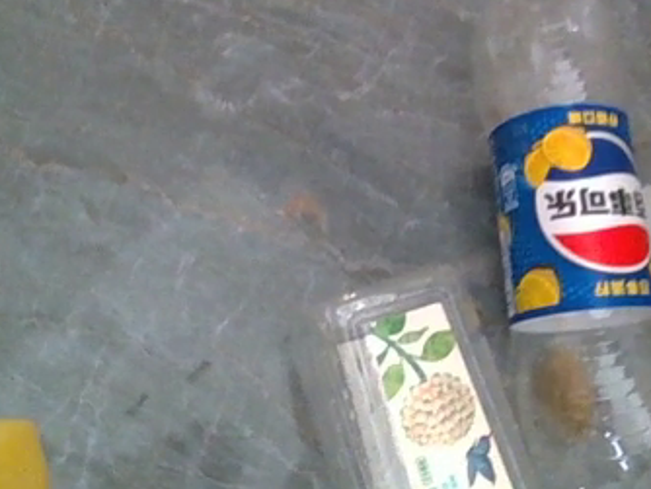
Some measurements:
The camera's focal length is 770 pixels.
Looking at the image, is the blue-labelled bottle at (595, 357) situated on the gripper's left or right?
right

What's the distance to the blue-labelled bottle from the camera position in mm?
roughly 262 mm

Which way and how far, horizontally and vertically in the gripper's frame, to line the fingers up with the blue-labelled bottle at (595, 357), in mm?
right 62 mm / down 104 mm

